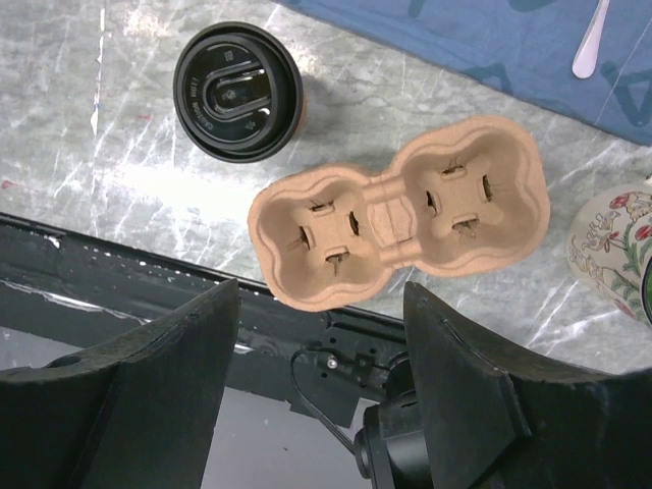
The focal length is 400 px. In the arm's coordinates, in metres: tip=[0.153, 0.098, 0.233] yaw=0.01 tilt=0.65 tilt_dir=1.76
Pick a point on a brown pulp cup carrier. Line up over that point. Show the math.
Brown pulp cup carrier: at (458, 206)
Spot straight below the gripper: (359, 215)
Offset right in the image ≈ 0.079 m
Offset up in the image ≈ 0.006 m
Image right, in the arm's axes = (cos(yaw), sin(yaw)) = (cos(0.01), sin(0.01)) = (1.000, 0.010)
Image up, in the arm's axes = (-sin(yaw), cos(yaw)) = (-0.010, 1.000)
Move = offset right × image right + offset up × image up = 0.079 × (1.000, 0.010) + 0.006 × (-0.010, 1.000) = (0.079, 0.007) m
Goal = tip + move = (0.153, 0.098) + (0.079, 0.007) = (0.232, 0.105) m
Length of the move = √(0.079² + 0.007²) = 0.079 m
Already lined up (within 0.02 m)? 0.079 ≥ 0.02, so no
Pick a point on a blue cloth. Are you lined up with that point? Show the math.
Blue cloth: at (514, 45)
Spot straight below the gripper: (359, 215)
Offset right in the image ≈ 0.118 m
Offset up in the image ≈ 0.133 m
Image right, in the arm's axes = (cos(yaw), sin(yaw)) = (cos(0.01), sin(0.01)) = (1.000, 0.010)
Image up, in the arm's axes = (-sin(yaw), cos(yaw)) = (-0.010, 1.000)
Move = offset right × image right + offset up × image up = 0.118 × (1.000, 0.010) + 0.133 × (-0.010, 1.000) = (0.117, 0.134) m
Goal = tip + move = (0.153, 0.098) + (0.117, 0.134) = (0.270, 0.232) m
Length of the move = √(0.117² + 0.134²) = 0.178 m
Lined up (within 0.02 m)? 0.178 ≥ 0.02, so no
